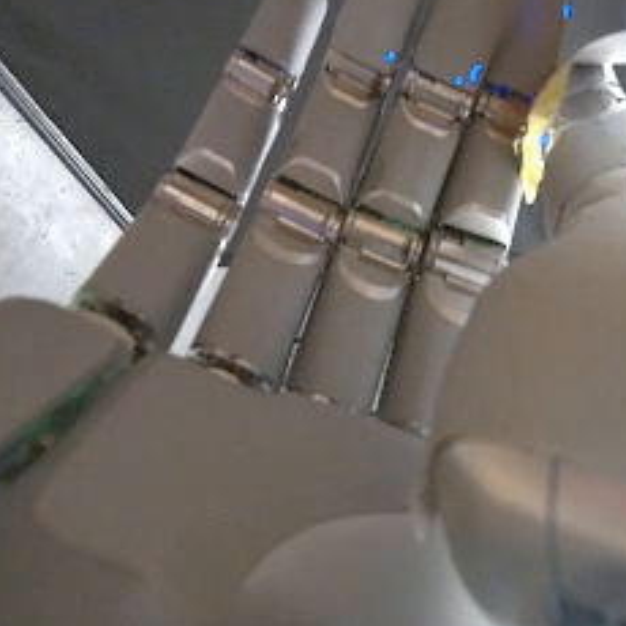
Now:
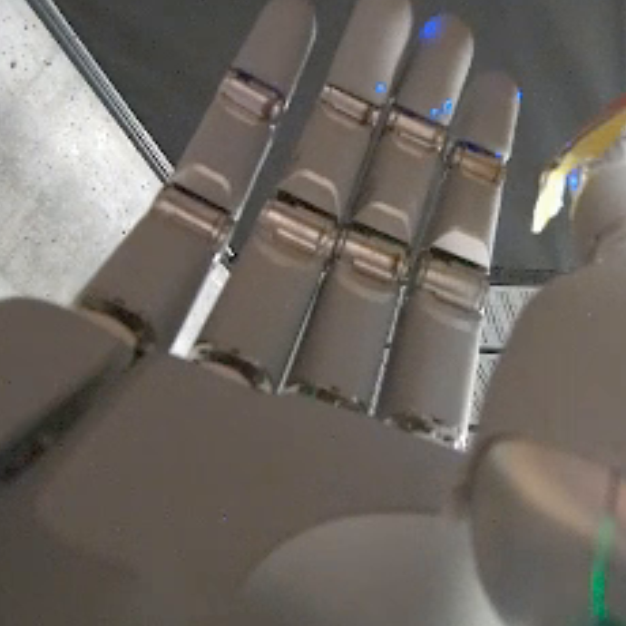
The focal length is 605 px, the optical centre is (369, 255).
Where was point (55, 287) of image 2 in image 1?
out of view
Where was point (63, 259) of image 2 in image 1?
out of view
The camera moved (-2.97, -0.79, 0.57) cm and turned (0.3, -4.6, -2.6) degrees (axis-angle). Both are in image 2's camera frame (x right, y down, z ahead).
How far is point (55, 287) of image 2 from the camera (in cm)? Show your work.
In image 1: out of view, so can't triangulate
Estimated depth ≈ 78.0 cm
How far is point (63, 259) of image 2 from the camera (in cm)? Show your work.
In image 1: out of view, so can't triangulate
Estimated depth ≈ 78.9 cm
